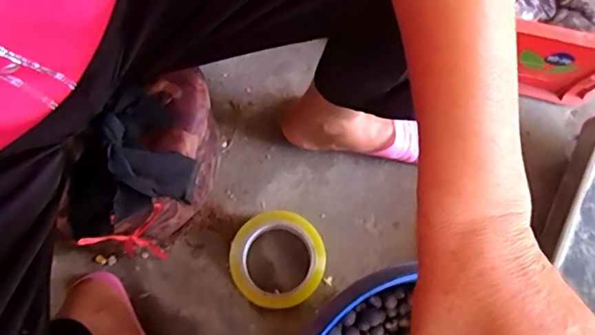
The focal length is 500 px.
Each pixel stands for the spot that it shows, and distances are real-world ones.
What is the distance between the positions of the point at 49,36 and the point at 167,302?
43.0 cm

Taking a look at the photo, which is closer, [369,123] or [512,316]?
[512,316]

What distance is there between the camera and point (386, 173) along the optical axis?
0.659 meters

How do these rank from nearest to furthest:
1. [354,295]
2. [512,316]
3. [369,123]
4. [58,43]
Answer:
[512,316]
[58,43]
[354,295]
[369,123]

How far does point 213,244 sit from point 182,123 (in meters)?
0.201

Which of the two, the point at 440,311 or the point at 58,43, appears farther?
the point at 58,43

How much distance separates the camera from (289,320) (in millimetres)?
611

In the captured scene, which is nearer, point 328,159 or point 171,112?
point 171,112

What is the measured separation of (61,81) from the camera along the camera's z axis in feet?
0.959

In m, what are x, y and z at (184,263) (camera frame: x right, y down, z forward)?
(-0.140, 0.118, 0.622)

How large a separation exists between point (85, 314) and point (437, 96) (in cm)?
43.3

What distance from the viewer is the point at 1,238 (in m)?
0.349

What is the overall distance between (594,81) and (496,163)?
0.511 metres

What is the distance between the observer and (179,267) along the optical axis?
2.042 ft

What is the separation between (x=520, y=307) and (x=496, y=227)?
35 mm

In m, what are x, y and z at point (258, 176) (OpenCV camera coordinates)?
(-0.050, 0.011, 0.655)

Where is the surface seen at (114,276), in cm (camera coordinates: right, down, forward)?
(-22.0, 13.0, 60.7)

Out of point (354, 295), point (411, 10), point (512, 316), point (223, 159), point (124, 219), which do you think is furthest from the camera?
point (223, 159)

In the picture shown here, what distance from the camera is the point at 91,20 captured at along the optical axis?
0.925 feet

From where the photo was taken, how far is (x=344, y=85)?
0.484m

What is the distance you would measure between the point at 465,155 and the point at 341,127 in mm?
353

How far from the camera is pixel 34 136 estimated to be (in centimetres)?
36.1

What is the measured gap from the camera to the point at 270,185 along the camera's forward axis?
652 millimetres
